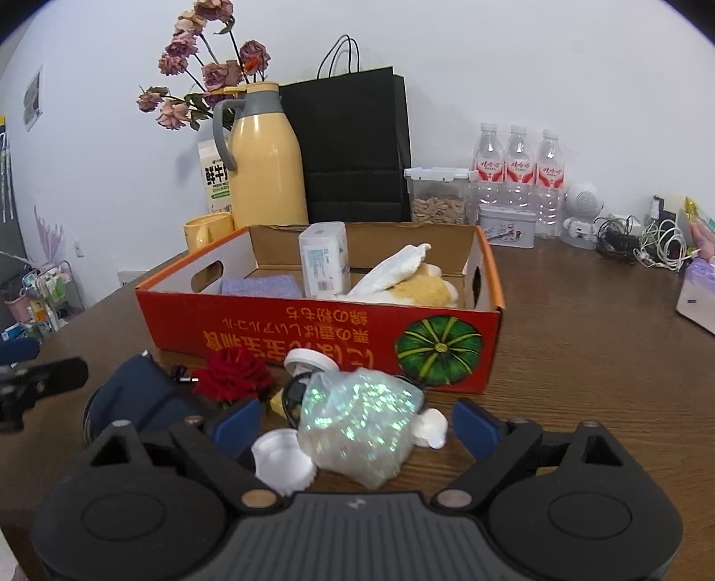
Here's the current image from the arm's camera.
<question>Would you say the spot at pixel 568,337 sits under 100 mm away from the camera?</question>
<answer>No.</answer>
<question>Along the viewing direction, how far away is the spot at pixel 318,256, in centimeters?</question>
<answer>The depth is 33.5 cm.</answer>
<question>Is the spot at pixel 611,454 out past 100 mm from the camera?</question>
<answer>No.</answer>
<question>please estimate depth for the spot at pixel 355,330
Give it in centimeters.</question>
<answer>Looks like 23.0 cm.</answer>
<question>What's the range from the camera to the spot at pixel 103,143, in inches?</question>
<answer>About 34.3 in.</answer>
